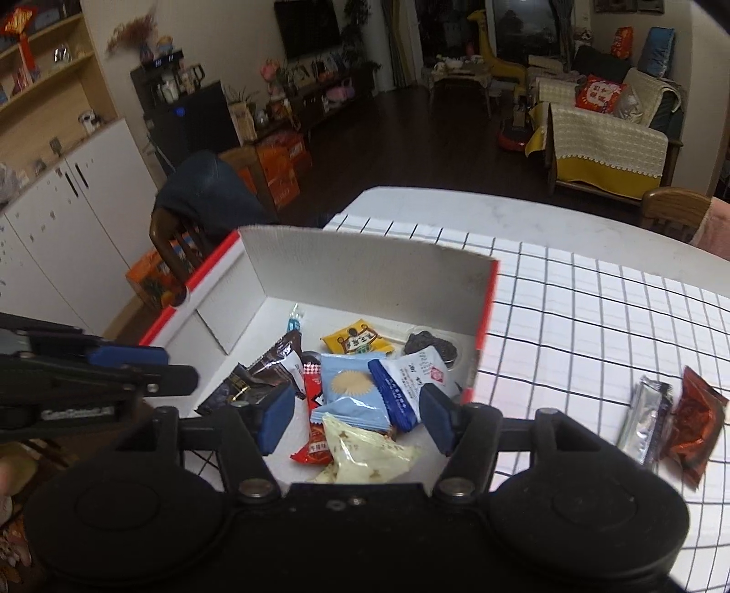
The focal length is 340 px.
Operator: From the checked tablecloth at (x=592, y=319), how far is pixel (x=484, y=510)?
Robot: My estimate is 0.375m.
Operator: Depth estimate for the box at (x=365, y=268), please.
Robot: That's 0.339m.
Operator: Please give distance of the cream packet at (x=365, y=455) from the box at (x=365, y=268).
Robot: Roughly 0.187m.
